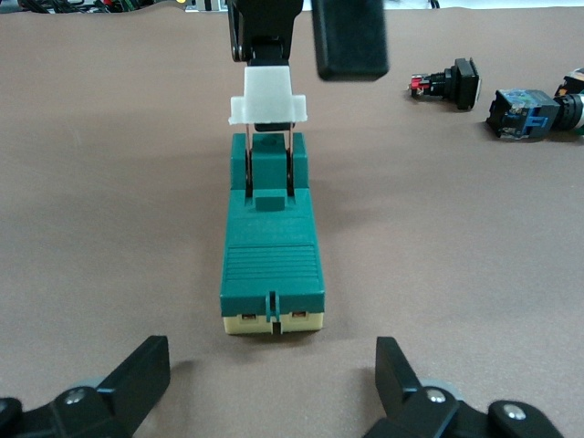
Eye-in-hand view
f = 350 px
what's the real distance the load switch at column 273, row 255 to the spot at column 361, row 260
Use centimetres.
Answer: That's roughly 6.0 centimetres.
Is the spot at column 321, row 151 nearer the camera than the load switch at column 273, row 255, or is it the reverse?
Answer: The load switch at column 273, row 255 is nearer the lens.
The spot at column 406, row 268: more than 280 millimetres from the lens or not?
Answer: no
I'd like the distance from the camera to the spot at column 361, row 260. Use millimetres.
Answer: Roughly 193 millimetres.
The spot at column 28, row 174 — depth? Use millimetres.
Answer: I'd estimate 248 millimetres.
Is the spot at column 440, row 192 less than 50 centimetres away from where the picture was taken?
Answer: yes
